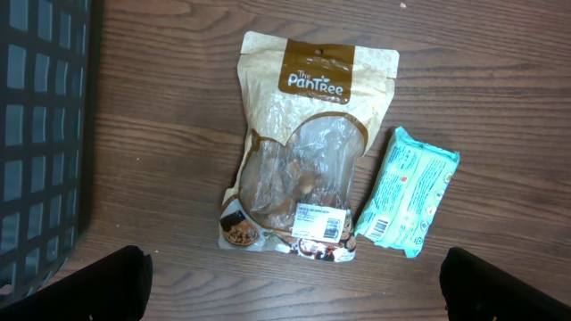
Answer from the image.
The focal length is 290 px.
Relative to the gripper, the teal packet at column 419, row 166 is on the right.
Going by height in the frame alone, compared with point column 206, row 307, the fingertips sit higher.
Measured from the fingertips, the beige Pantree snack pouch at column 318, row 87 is 21cm away.
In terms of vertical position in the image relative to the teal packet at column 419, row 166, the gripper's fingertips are further down.
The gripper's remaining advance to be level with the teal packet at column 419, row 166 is 19cm.
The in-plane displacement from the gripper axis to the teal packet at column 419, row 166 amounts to 13cm right and 6cm down.
